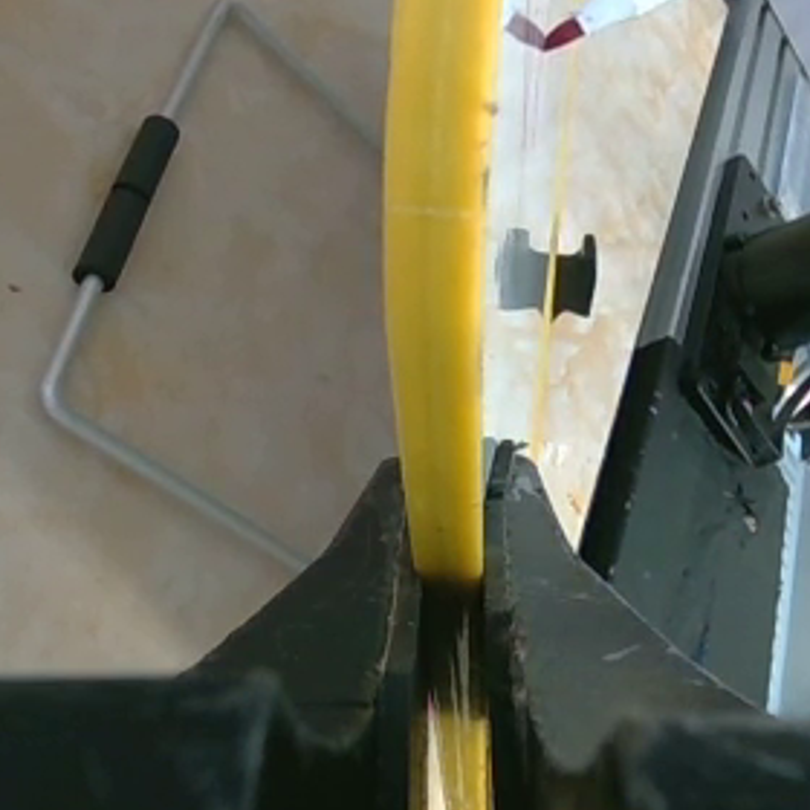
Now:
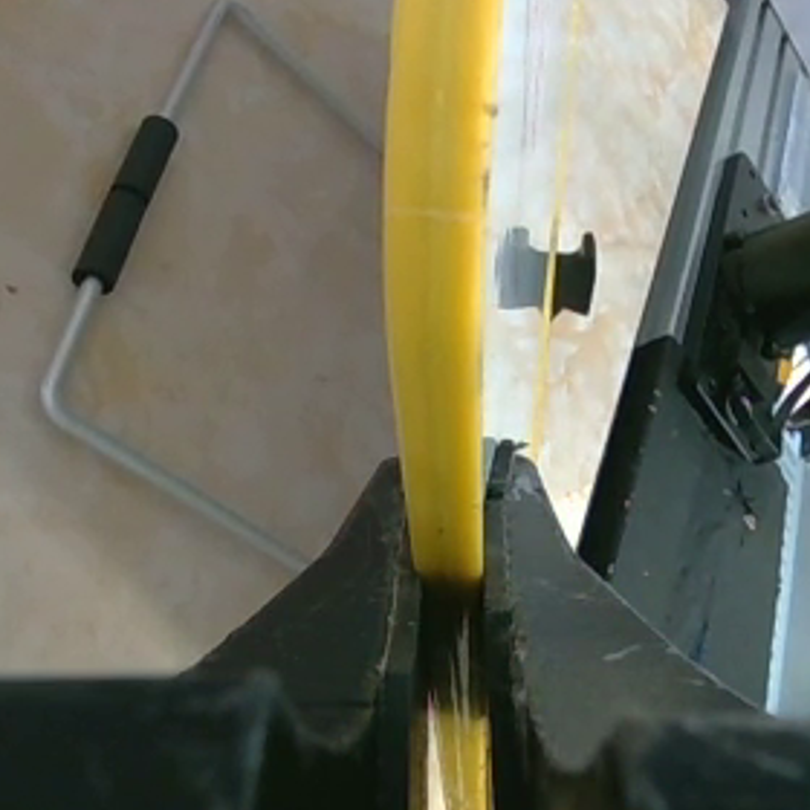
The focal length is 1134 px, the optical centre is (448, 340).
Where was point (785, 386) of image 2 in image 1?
[786, 388]
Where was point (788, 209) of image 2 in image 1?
[788, 211]
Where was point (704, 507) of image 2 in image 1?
[705, 509]
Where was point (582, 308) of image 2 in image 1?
[583, 309]
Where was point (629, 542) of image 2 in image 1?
[630, 543]
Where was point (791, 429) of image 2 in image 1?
[792, 431]
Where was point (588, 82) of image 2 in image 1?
[589, 84]
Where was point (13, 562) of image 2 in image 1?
[14, 561]
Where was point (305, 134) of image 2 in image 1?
[306, 135]
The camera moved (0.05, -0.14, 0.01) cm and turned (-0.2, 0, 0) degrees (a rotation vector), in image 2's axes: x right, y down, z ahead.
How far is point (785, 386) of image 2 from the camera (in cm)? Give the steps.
Same point in image 1: (786, 388)
Lens distortion: small
Without the rotation = (786, 388) rotated by (0.2, 0, 0) degrees = (786, 384)
Disparity in y = 384 - 386 = -2 px, too small to triangulate
Estimated depth ≈ 58.6 cm
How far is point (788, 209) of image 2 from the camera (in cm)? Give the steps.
Same point in image 1: (788, 211)
Lens distortion: small
Without the rotation = (788, 211) rotated by (0.2, 0, 0) degrees = (788, 207)
Disparity in y = 207 - 209 = -2 px, too small to triangulate
Estimated depth ≈ 69.3 cm
